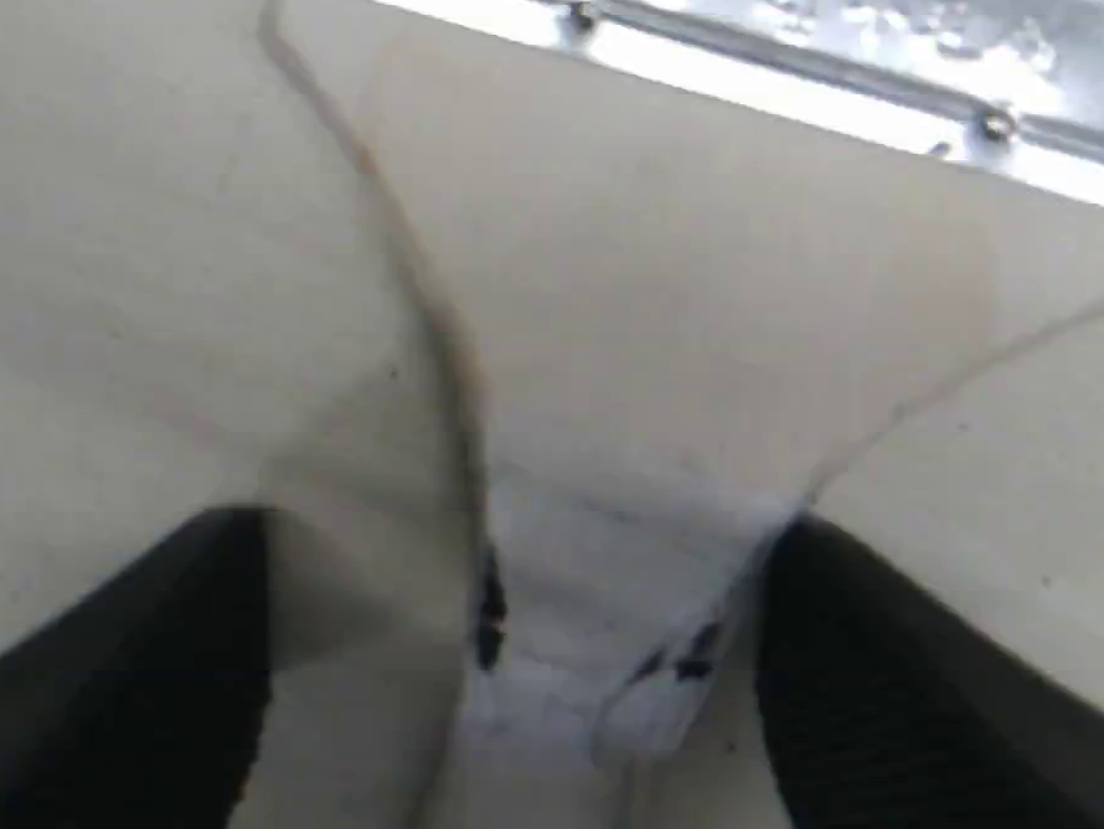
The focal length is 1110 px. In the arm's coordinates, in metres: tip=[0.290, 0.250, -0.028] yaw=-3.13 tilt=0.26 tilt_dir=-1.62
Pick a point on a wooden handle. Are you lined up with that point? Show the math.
Wooden handle: pixel (567, 631)
Spot straight below the gripper: (512, 599)
Gap right in the image ~ 0.006 m
Gap up in the image ~ -0.002 m
Image right, in the arm's axes = (cos(yaw), sin(yaw)) = (cos(-3.13), sin(-3.13)) = (-1.000, -0.012)
Image up, in the arm's axes = (-sin(yaw), cos(yaw)) = (0.012, -1.000)
Move = gap right * image right + gap up * image up = 0.006 * (-1.000, -0.012) + (-0.002) * (0.012, -1.000) = (-0.006, 0.002) m
New position = tip + move = (0.290, 0.250) + (-0.006, 0.002) = (0.284, 0.252) m
Distance to move = sqrt((-0.006)**2 + 0.002**2) = 0.006 m
Lined up (within 0.02 m)? 0.006 < 0.02, so yes
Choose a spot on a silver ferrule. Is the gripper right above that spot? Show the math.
Silver ferrule: pixel (815, 71)
Spot straight below the gripper: (512, 599)
Gap right in the image ~ 0.029 m
Gap up in the image ~ 0.056 m
Image right, in the arm's axes = (cos(yaw), sin(yaw)) = (cos(-3.13), sin(-3.13)) = (-1.000, -0.012)
Image up, in the arm's axes = (-sin(yaw), cos(yaw)) = (0.012, -1.000)
Move = gap right * image right + gap up * image up = 0.029 * (-1.000, -0.012) + 0.056 * (0.012, -1.000) = (-0.028, -0.056) m
New position = tip + move = (0.290, 0.250) + (-0.028, -0.056) = (0.262, 0.194) m
Distance to move = sqrt((-0.028)**2 + (-0.056)**2) = 0.063 m
Lined up (within 0.02 m)? 0.063 >= 0.02, so no
